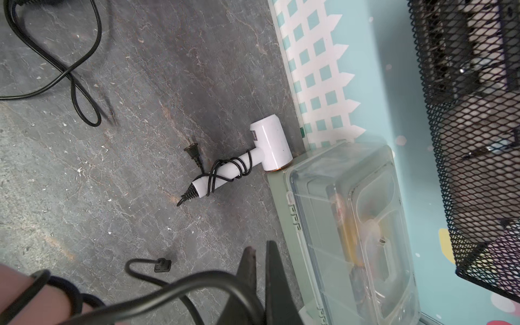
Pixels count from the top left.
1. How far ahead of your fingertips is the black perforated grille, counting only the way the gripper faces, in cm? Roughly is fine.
13
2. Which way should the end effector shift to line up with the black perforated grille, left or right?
right
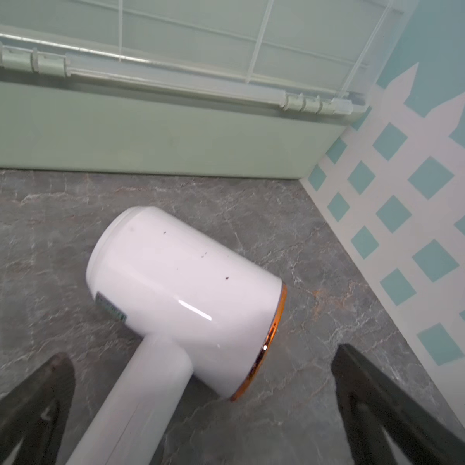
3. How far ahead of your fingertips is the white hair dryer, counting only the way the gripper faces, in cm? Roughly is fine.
5
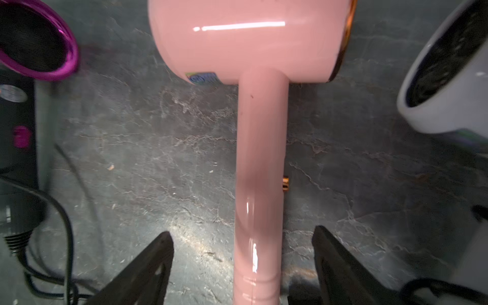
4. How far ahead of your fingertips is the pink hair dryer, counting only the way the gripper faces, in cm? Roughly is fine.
4
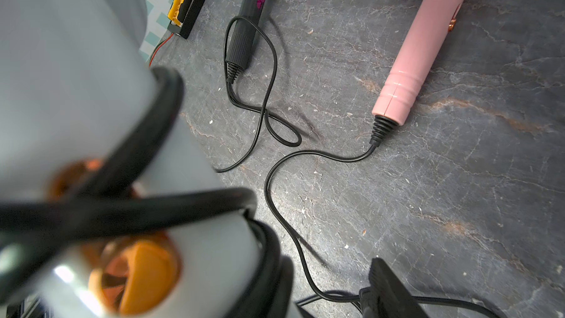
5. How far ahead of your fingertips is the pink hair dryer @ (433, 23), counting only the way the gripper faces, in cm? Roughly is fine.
17
